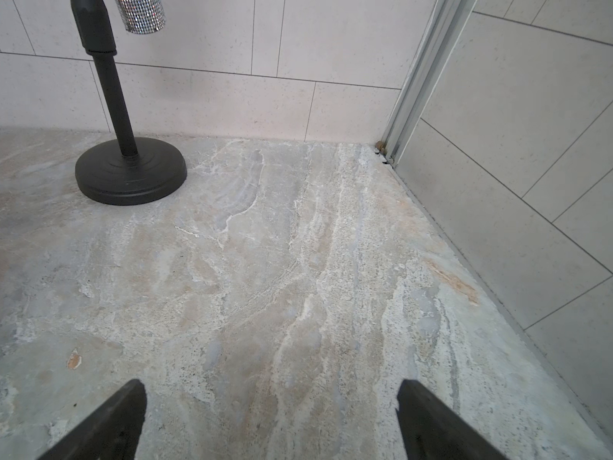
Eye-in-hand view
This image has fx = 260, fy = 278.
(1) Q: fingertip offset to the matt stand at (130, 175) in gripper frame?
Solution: Left 15.5cm, up 2.4cm, forward 21.5cm.
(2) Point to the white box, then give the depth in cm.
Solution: White box not found.
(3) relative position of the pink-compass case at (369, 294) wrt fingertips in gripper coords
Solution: Not in this picture.
